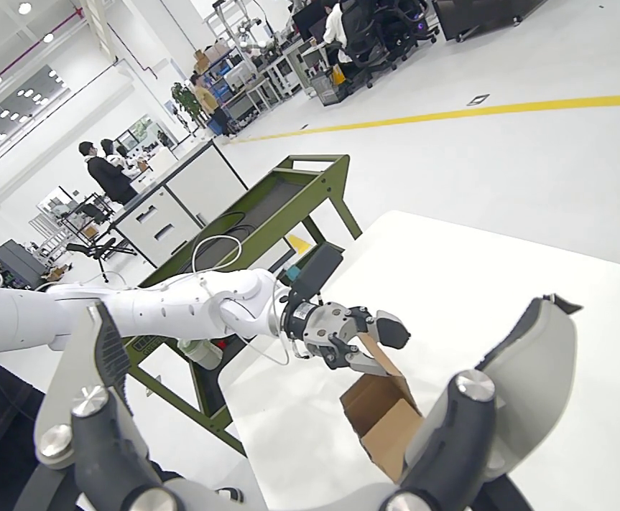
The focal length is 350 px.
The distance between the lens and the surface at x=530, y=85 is 2346 millimeters.
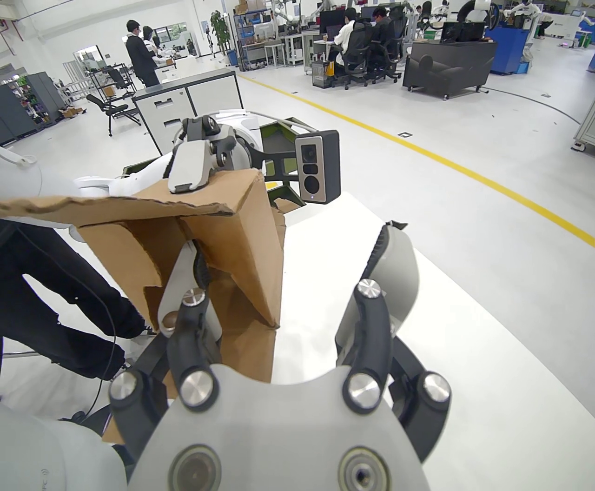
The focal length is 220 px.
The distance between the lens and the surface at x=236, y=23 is 4577 millimeters.
